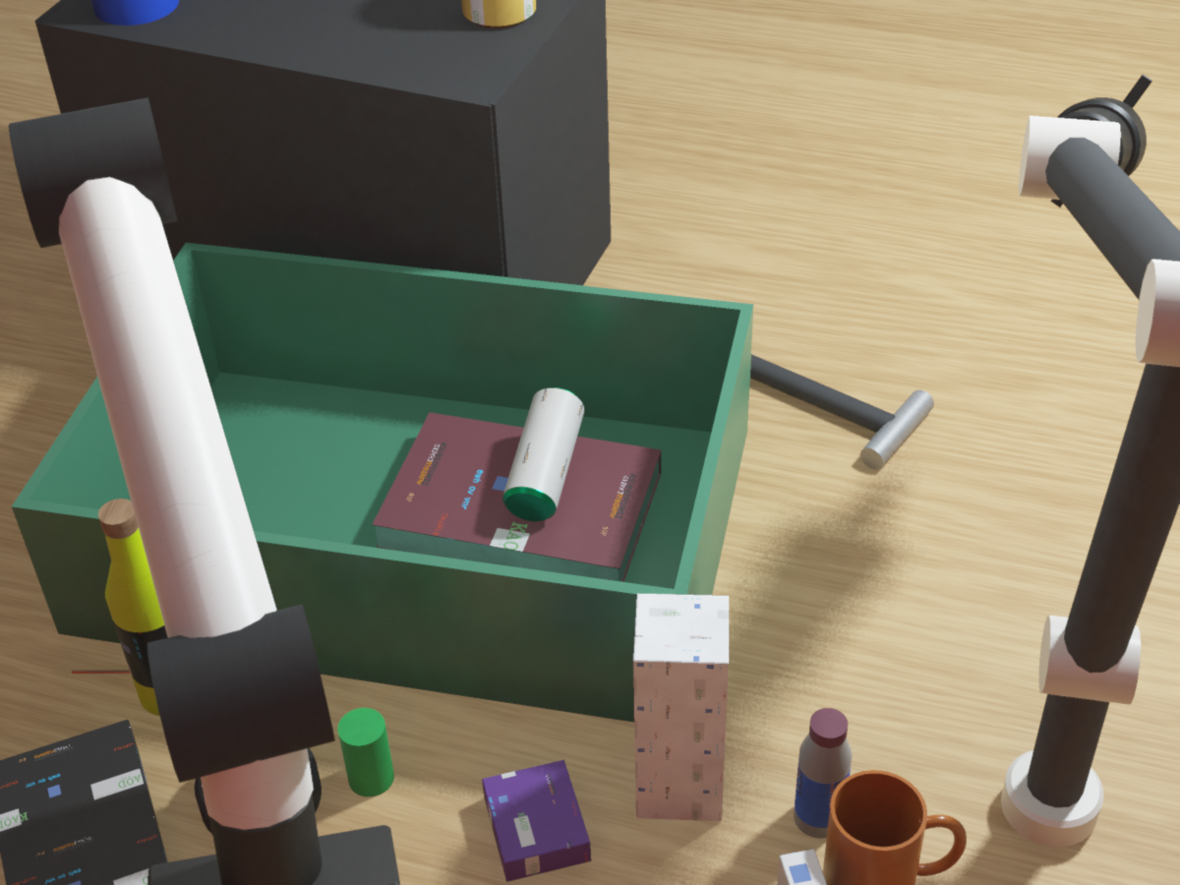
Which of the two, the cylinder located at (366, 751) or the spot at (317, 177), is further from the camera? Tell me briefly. Farther: the spot at (317, 177)
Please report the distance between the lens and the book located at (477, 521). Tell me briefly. Somewhere near 5.3 ft.
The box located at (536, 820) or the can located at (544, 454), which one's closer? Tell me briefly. The box.
